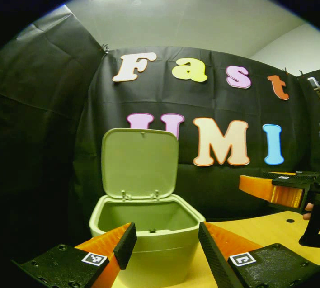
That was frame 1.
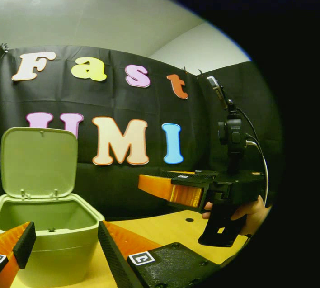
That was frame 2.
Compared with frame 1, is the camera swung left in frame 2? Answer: no
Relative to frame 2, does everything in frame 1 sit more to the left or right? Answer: right
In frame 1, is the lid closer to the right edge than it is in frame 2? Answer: yes
